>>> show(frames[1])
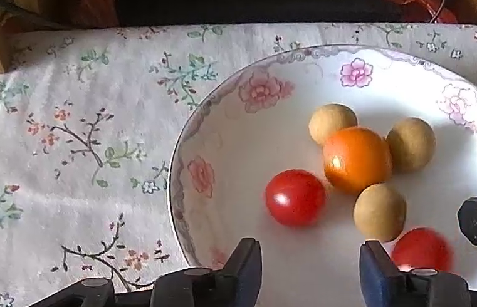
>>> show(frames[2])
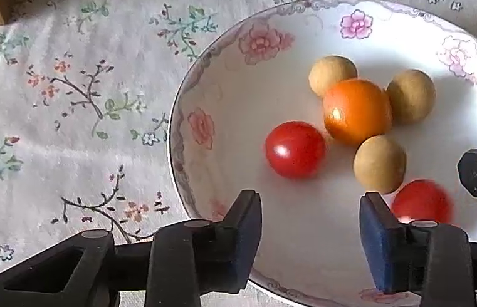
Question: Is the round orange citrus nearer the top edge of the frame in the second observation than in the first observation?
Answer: yes

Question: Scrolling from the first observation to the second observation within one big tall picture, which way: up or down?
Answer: down

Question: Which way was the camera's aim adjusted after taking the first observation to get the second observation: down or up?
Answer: down

